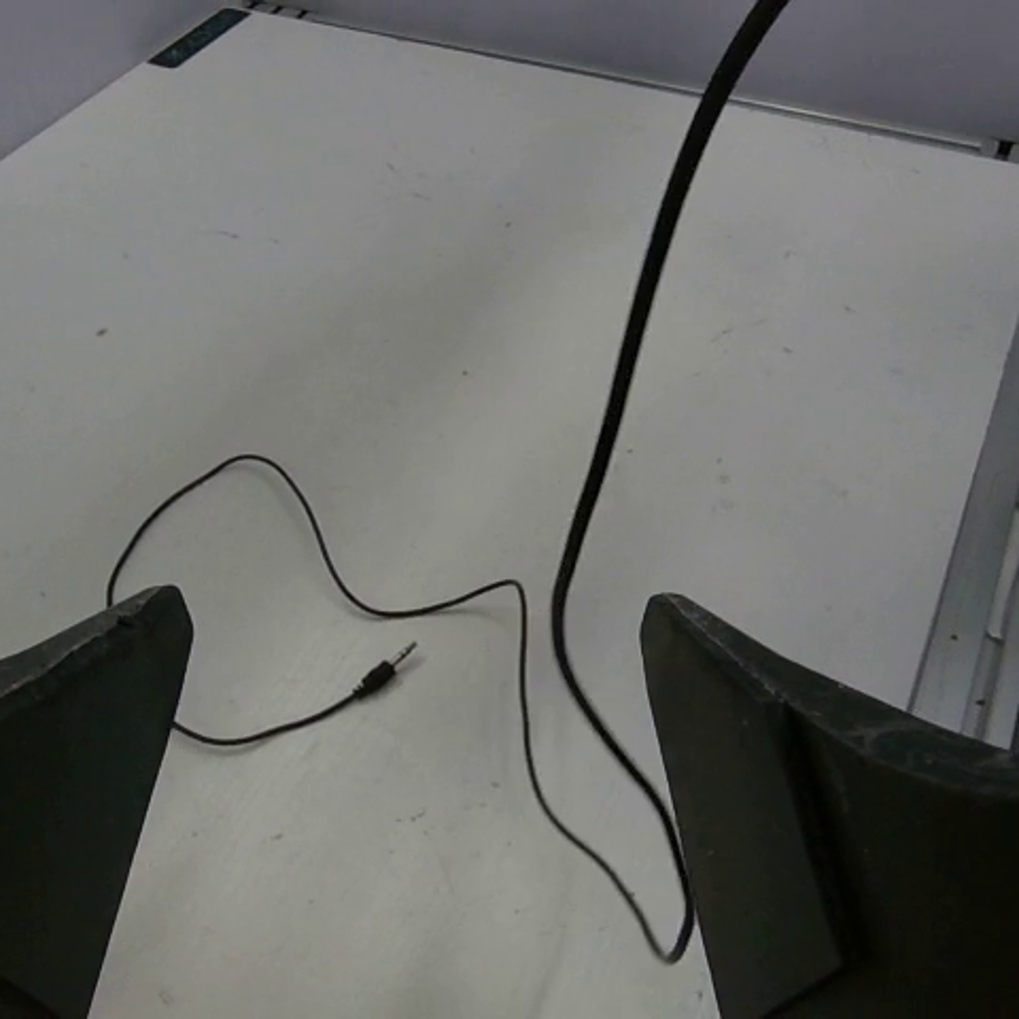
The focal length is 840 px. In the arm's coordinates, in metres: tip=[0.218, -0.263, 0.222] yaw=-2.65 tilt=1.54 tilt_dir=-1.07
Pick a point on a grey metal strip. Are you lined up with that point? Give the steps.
Grey metal strip: at (954, 648)
Going straight down, the gripper lands at: (474, 896)
Error right in the picture ≈ 0.208 m
Error up in the picture ≈ 0.096 m
Picture right, in the arm's axes = (cos(yaw), sin(yaw)) = (cos(-2.65), sin(-2.65)) = (-0.882, -0.472)
Picture up, in the arm's axes = (-sin(yaw), cos(yaw)) = (0.472, -0.882)
Move = error right · picture right + error up · picture up = 0.208 · (-0.882, -0.472) + 0.096 · (0.472, -0.882) = (-0.138, -0.183) m
Goal = tip + move = (0.218, -0.263) + (-0.138, -0.183) = (0.080, -0.446) m
Distance to move = √((-0.138)² + (-0.183)²) = 0.229 m
Lined up (within 0.02 m)? 0.229 ≥ 0.02, so no
